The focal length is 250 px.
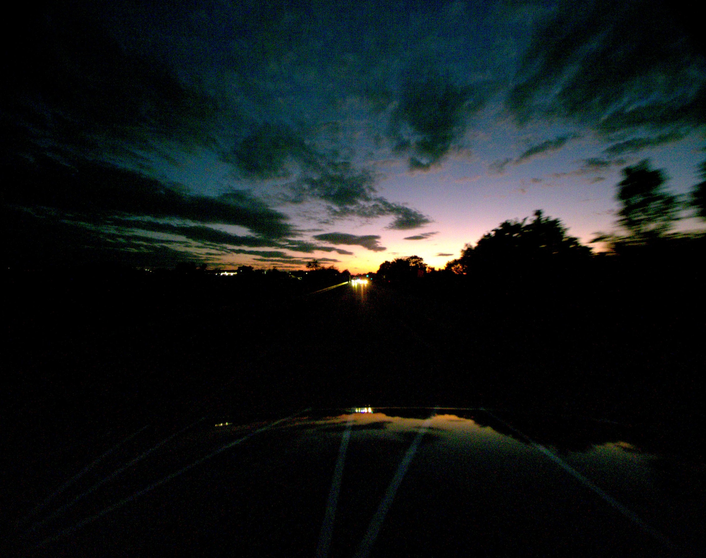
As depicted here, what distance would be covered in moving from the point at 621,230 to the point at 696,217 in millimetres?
5054

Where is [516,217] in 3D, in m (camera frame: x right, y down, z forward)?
(22.72, -8.95, 34.70)

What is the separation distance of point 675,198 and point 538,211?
11264mm

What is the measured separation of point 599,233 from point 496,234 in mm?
14948

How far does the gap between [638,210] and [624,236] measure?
107 inches

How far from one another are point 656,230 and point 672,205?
1.74 metres

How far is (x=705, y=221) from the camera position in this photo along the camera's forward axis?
1425 cm

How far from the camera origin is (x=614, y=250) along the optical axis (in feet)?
62.8

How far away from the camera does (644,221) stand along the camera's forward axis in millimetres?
16959

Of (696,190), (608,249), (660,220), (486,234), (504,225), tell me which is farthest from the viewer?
(486,234)

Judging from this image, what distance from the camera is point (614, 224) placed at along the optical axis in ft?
61.6

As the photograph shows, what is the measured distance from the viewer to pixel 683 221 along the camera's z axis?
1663 cm

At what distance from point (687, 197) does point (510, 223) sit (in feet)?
64.1

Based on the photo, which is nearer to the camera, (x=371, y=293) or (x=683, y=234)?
(x=683, y=234)

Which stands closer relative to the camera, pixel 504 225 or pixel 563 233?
pixel 563 233

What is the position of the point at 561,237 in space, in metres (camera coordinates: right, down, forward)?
(21.75, -4.66, 26.08)

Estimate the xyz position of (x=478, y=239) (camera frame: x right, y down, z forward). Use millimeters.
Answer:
(20906, -7021, 41641)

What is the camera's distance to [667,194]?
16.7 metres

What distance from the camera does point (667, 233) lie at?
17206 millimetres

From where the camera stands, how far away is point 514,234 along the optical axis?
114ft

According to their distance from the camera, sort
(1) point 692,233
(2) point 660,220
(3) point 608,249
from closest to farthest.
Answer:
(1) point 692,233 → (2) point 660,220 → (3) point 608,249

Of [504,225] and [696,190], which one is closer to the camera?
[696,190]

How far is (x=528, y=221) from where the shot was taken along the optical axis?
33770mm
